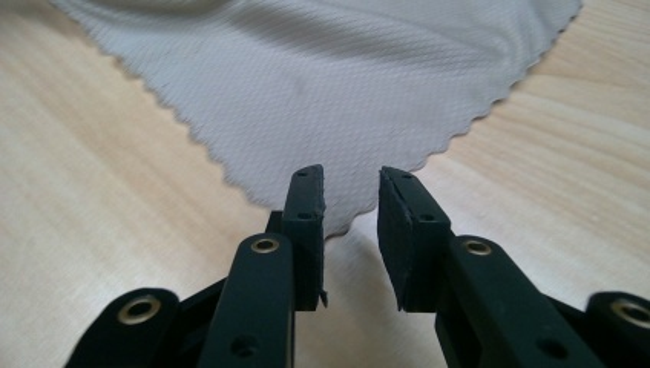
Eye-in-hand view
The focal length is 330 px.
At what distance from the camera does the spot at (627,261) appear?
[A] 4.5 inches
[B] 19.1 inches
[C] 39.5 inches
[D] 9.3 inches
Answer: A
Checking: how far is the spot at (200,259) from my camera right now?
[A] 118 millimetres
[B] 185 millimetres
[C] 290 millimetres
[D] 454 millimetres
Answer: A
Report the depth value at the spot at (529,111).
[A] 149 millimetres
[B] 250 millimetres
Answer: A
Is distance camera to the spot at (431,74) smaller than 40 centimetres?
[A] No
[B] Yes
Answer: B
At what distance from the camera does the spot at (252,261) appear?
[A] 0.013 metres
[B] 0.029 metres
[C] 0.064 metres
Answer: C
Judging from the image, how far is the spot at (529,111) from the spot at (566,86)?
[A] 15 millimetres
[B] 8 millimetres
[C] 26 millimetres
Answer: C
